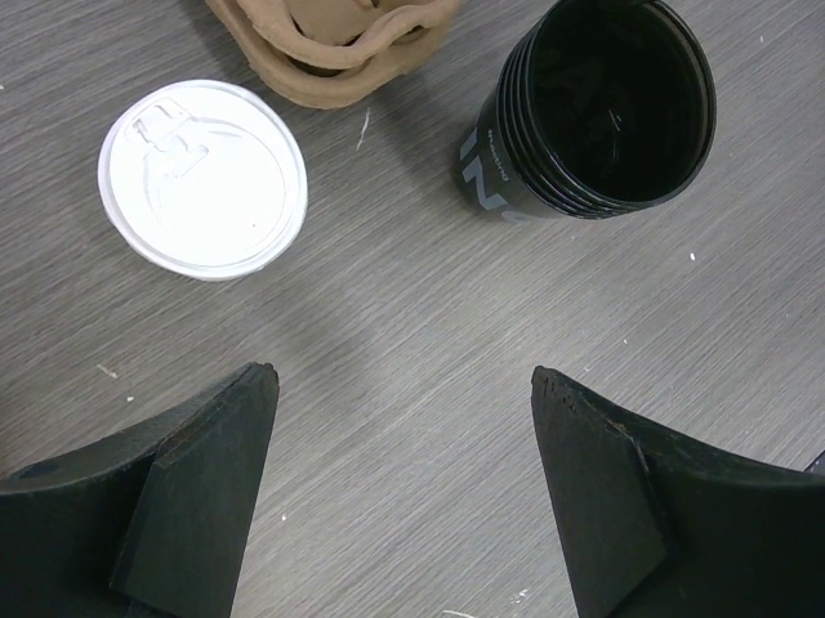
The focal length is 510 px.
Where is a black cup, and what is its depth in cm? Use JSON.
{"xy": [594, 128], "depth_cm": 25.2}
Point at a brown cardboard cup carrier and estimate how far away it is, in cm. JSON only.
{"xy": [322, 52], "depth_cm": 20.2}
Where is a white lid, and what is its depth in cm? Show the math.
Position in the image: (201, 174)
Edges: (128, 242), (281, 120)
Size in the image = sqrt((281 - 128)^2 + (242 - 120)^2) = 196 px
Physical size ≈ 8.8 cm
Depth = focal length * physical size / size in the image = 510 * 8.8 / 196 = 22.9 cm
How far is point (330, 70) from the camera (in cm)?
22.4
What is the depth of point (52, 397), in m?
0.245
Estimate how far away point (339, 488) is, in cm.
28.4
